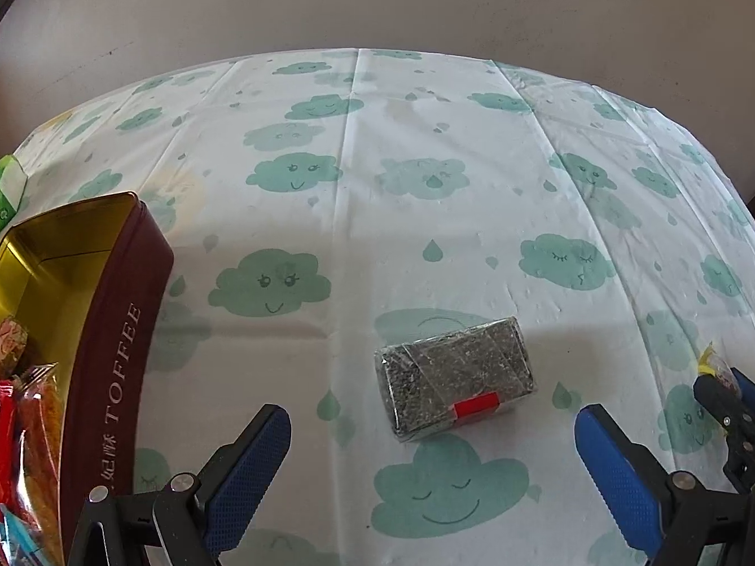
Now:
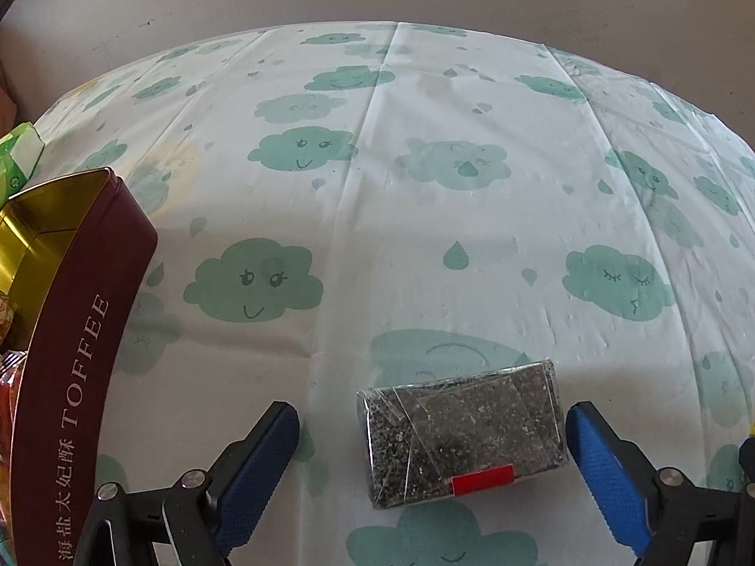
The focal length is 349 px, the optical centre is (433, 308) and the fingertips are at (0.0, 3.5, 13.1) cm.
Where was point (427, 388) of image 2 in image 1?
[427, 342]
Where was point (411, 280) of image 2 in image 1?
[399, 272]
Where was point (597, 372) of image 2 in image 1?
[555, 332]
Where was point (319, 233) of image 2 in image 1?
[321, 241]
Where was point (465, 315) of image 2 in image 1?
[445, 295]
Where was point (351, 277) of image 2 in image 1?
[352, 274]
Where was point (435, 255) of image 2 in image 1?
[416, 252]
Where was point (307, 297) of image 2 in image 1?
[318, 292]
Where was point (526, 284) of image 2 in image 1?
[490, 269]
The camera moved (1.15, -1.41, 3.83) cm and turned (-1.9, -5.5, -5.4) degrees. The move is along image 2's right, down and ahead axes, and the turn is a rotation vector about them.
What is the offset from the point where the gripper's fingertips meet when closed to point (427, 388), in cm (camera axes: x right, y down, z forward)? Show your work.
In image 1: (427, 342)
Lens distortion: small
Corrected for the turn = (427, 342) rotated by (1.9, 5.5, 5.4) degrees = (458, 331)
Parallax in y = 331 - 388 = -57 px
Pixels from centre = 331 - 308 = 23 px
Depth = (focal length * move down - pixels from centre * move ahead) / parallax = (349 * (-1.41) - 23 * 3.83) / (-57) = (-492.09 - 88.09) / (-57) = -580.18 / (-57) = 10.2 cm
Right of the camera = (x - centre x) * depth / focal length = (427 - 433) * 10.2 / 349 = -0.2 cm
Down from the camera = (y - centre y) * depth / focal length = (388 - 308) * 10.2 / 349 = 2.3 cm
From the fingertips = (right, down, depth) - fingertips = (-0.2, 2.3, 10.2) - (0.0, 3.5, 13.1) = (-0.2, -1.2, -2.9) cm
Is that point where the fingertips would close? no
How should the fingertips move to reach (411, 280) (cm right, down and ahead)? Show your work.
In image 1: (399, 272)
Lens distortion: small
Corrected for the turn = (399, 272) rotated by (1.9, 5.5, 5.4) degrees = (437, 259)
Parallax in x = 437 - 411 = 26 px
Pixels from centre = 437 - 433 = 4 px
Depth = (focal length * move right - pixels from centre * move ahead) / parallax = (349 * 1.15 - 4 * 3.83) / 26 = (401.35 - 15.32) / 26 = 386.03 / 26 = 14.8 cm
Right of the camera = (x - centre x) * depth / focal length = (411 - 433) * 14.8 / 349 = -0.9 cm
Down from the camera = (y - centre y) * depth / focal length = (280 - 308) * 14.8 / 349 = -1.2 cm
From the fingertips = (right, down, depth) - fingertips = (-0.9, -1.2, 14.8) - (0.0, 3.5, 13.1) = (-0.9, -4.7, 1.7) cm
Is that point where the fingertips would close? no
